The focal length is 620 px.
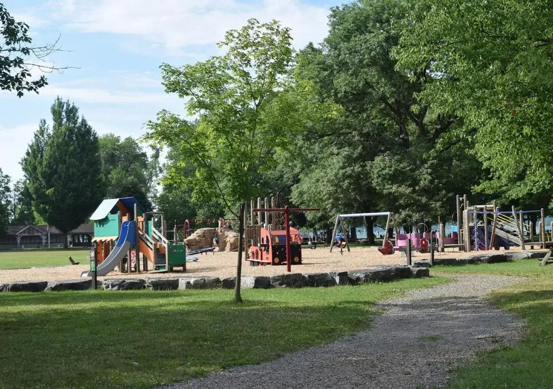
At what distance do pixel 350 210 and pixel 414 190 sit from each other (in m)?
6.53

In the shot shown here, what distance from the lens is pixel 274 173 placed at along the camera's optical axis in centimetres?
5962

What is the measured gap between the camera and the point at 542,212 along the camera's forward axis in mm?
34688

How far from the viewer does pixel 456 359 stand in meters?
8.03

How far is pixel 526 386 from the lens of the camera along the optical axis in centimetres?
625

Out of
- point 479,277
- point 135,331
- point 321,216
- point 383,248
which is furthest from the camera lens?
point 321,216

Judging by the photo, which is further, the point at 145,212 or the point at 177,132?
the point at 145,212

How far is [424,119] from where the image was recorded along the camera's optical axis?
4947 cm

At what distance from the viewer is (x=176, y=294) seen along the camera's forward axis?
1709 centimetres

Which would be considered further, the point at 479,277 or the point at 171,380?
the point at 479,277

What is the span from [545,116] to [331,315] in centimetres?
827

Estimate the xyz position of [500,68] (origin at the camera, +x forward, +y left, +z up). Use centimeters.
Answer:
(1608, -579, 325)

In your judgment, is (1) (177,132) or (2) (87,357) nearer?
(2) (87,357)

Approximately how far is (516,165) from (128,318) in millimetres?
13776

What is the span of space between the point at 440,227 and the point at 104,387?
98.2 ft

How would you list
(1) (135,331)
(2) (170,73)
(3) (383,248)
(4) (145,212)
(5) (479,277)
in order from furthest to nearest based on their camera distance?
1. (3) (383,248)
2. (4) (145,212)
3. (5) (479,277)
4. (2) (170,73)
5. (1) (135,331)

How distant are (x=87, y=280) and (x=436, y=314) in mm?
11749

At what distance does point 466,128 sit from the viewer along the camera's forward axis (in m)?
20.7

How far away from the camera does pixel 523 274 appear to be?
2045 cm

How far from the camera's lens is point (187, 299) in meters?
15.6

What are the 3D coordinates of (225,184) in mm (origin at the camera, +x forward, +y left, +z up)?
(14977, 1232, 244)

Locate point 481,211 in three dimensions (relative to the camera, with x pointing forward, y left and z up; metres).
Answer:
(38.50, -12.71, -1.03)

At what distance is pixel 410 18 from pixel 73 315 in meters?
13.1
